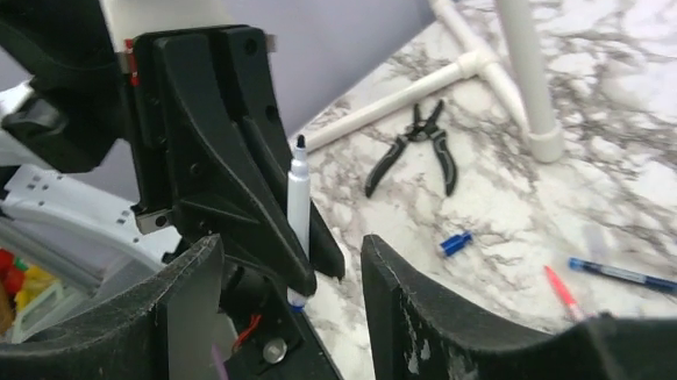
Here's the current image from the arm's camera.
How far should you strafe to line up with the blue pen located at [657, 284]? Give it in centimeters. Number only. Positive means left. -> -29.6
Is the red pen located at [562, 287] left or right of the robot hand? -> right
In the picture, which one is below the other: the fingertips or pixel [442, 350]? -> pixel [442, 350]
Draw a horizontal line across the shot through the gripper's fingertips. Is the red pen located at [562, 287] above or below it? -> below
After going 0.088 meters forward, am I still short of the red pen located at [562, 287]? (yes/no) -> yes
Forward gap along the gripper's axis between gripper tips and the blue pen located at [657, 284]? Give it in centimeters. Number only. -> 9.6
